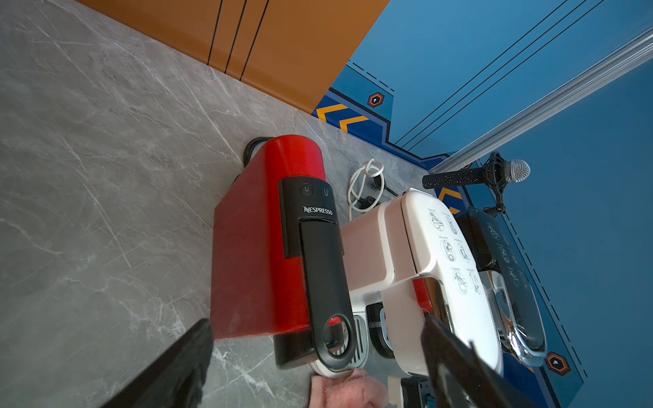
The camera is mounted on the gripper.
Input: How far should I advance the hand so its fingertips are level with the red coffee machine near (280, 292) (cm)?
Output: 7.7
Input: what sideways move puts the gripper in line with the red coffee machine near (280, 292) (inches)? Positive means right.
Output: -1.3
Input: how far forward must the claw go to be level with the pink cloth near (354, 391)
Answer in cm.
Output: 11.5
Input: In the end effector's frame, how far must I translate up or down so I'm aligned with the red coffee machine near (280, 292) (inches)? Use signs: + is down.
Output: 2.5
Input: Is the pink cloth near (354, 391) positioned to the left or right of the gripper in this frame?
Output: right
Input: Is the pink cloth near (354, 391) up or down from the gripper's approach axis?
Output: down
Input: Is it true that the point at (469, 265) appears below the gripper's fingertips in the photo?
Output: no
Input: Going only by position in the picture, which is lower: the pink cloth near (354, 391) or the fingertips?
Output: the pink cloth near (354, 391)
